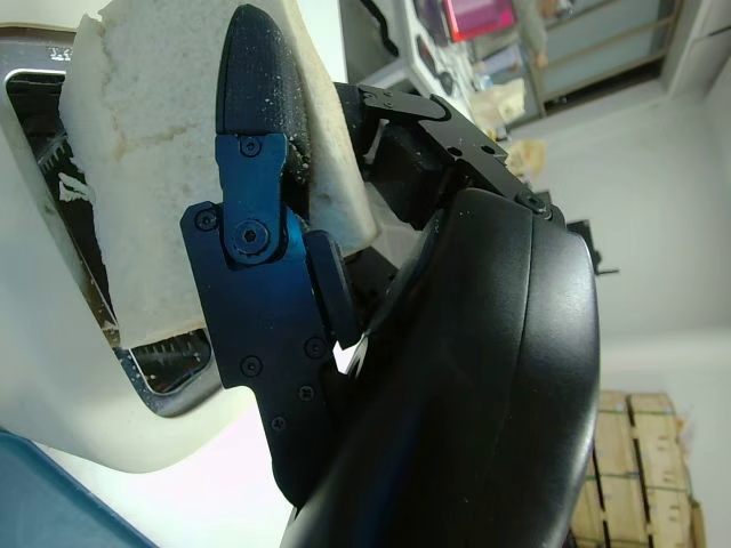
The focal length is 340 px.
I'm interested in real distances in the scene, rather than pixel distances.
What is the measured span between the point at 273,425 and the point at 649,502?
342.2cm

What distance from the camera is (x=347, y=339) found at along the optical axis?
7.3 cm

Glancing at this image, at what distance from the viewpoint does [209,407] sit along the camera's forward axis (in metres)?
0.148

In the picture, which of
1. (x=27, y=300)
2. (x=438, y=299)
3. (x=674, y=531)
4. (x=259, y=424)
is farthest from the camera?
(x=674, y=531)

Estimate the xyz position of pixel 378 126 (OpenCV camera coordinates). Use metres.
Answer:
(0.007, -0.045, 0.108)

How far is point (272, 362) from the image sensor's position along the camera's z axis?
7.0cm

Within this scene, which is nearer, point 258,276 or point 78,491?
point 258,276

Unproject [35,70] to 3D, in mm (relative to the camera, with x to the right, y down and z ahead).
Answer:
(-121, -75, 125)

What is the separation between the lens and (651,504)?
7.531ft

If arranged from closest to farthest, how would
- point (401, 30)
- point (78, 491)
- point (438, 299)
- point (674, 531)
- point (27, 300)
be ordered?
point (438, 299), point (27, 300), point (78, 491), point (401, 30), point (674, 531)

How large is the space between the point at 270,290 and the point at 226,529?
0.357 metres

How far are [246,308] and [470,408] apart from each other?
0.046 metres

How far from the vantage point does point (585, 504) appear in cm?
244.3

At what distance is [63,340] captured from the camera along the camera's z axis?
11.5 centimetres

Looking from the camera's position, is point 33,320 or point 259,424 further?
point 259,424

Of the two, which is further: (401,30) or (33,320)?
(401,30)

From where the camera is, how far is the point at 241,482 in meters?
0.339

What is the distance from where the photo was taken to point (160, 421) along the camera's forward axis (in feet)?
0.431

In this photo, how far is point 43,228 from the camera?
4.41 inches

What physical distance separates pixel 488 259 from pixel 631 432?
326.4cm

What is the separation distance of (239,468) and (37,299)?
297 mm

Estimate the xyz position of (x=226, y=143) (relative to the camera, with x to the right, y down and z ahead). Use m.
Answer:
(-0.027, -0.026, 0.071)

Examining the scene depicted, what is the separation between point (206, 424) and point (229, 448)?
22.7 centimetres
